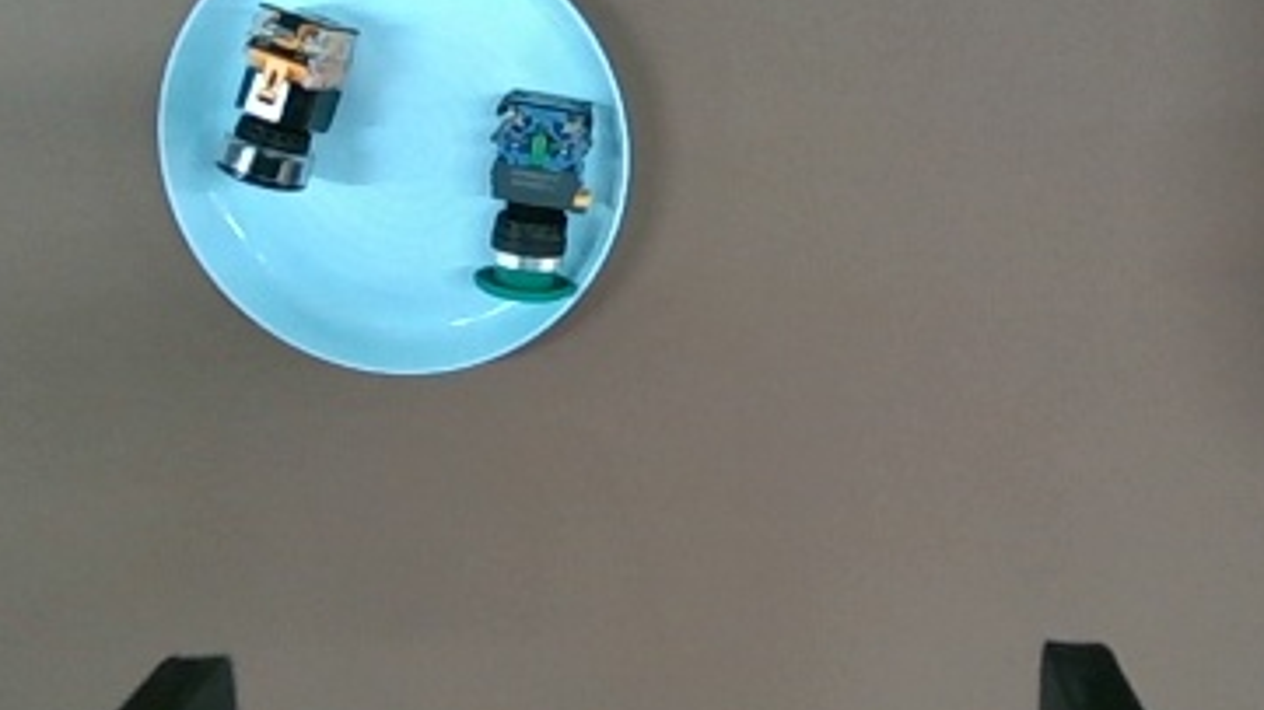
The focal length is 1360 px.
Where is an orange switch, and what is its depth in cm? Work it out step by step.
Position in the image: (292, 103)
Edges: (264, 188), (307, 18)
Size in pixels = √((307 − 264)² + (188 − 18)²) = 175 px
Actual size ≈ 6.5 cm
Depth = focal length × actual size ÷ size in pixels = 1360 × 6.5 ÷ 175 = 50.5 cm
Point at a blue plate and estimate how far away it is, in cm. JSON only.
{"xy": [397, 232], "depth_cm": 54.6}
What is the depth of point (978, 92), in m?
0.53
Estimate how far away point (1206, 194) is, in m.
0.53
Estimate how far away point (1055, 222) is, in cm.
53.9
